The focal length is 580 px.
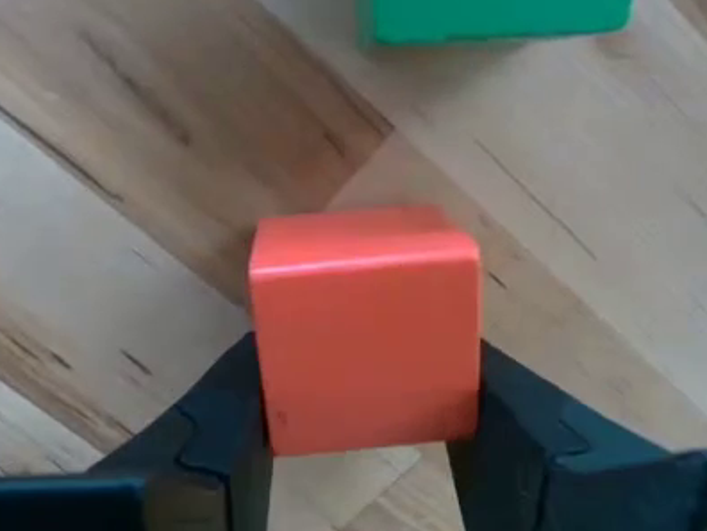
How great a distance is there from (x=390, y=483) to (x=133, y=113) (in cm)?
8.8

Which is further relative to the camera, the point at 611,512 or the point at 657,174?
the point at 657,174

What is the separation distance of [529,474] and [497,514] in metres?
0.012

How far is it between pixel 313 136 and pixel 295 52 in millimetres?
14

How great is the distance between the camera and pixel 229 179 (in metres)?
0.100

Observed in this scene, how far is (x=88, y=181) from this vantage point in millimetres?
98

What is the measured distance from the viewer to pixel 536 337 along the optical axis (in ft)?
0.371

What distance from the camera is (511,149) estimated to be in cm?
10.2

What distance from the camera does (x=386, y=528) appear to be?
0.409ft

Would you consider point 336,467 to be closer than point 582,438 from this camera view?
No

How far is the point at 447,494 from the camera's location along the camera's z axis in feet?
0.404

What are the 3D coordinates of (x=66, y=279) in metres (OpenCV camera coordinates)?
(-0.053, 0.003, 0.103)

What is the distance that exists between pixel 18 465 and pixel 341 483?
0.067 meters

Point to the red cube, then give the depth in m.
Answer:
(366, 326), 0.079 m

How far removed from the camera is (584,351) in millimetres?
115

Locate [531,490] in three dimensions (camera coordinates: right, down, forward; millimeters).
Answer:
(20, 26, 70)

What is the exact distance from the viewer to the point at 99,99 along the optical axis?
94 millimetres
